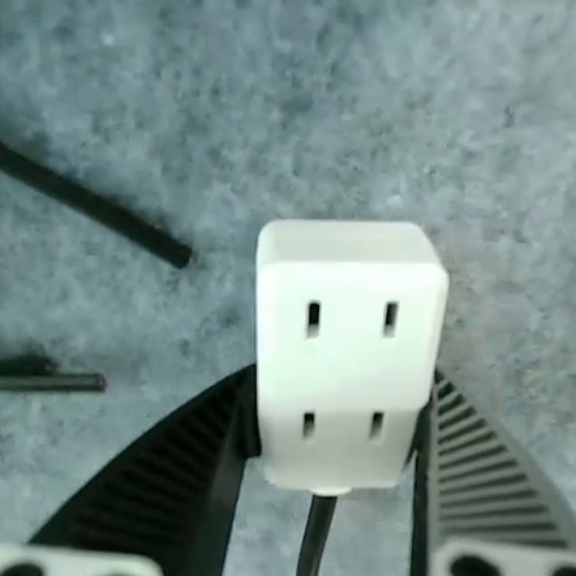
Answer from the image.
the white socket block at [349, 292] est. width	3.2 cm
